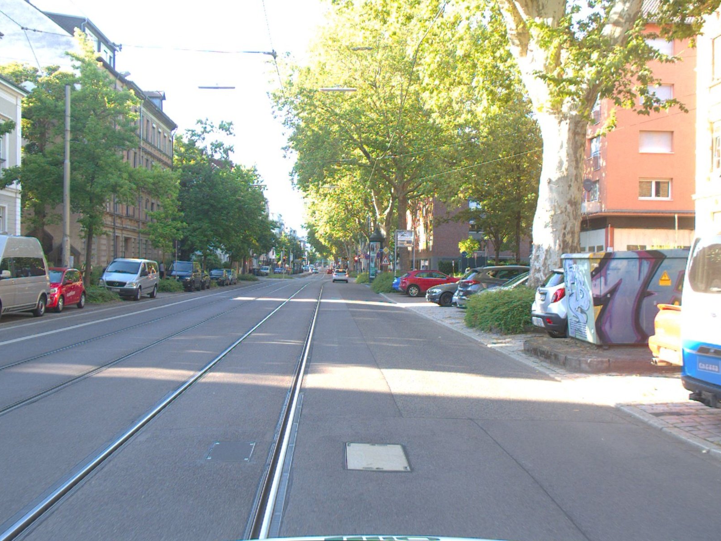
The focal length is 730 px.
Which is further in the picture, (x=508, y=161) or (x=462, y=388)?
(x=508, y=161)

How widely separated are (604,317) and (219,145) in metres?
54.7

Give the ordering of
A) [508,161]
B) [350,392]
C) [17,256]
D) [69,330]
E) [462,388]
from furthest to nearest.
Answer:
[508,161] > [17,256] > [69,330] > [462,388] > [350,392]

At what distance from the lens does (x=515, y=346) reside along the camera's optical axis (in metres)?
15.4

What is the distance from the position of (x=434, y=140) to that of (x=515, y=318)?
29.7m

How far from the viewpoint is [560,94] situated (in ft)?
57.8

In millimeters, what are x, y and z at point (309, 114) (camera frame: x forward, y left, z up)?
(46835, 3268, 9602)

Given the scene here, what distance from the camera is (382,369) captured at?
1126 centimetres

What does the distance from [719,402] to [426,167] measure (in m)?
39.8

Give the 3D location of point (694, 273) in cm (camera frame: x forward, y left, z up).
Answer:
(809, -367, -4)

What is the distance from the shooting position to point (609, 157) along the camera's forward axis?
45.7 m

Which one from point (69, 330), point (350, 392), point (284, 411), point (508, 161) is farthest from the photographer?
point (508, 161)

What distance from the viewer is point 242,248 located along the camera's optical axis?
75.6 m

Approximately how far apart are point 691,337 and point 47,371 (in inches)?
336

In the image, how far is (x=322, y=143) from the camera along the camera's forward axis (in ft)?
161

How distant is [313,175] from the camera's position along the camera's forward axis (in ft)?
167

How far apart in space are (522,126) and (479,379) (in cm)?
3842

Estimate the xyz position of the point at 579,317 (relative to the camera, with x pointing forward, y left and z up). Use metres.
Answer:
(13.24, -3.95, -0.81)

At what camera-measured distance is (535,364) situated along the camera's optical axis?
1263cm

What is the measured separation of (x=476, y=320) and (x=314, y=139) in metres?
32.4

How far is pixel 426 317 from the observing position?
25.9 m

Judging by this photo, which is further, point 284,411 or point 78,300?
point 78,300
